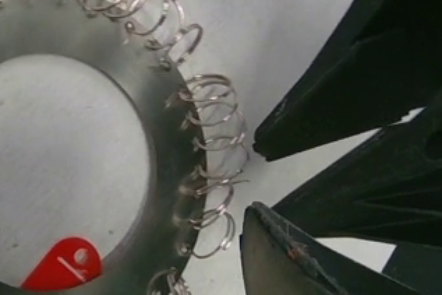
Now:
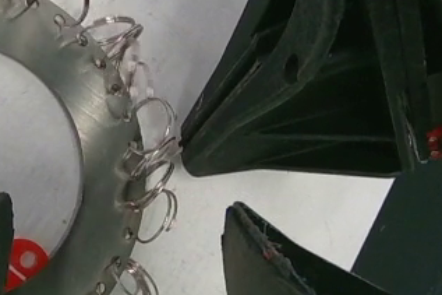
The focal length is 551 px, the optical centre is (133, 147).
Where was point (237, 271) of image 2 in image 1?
on the gripper
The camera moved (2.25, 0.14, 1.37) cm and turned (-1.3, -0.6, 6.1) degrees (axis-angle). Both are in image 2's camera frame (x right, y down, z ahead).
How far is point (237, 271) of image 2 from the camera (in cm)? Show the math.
In image 1: it moves with the camera, so can't triangulate
Estimated depth ~ 12.3 cm
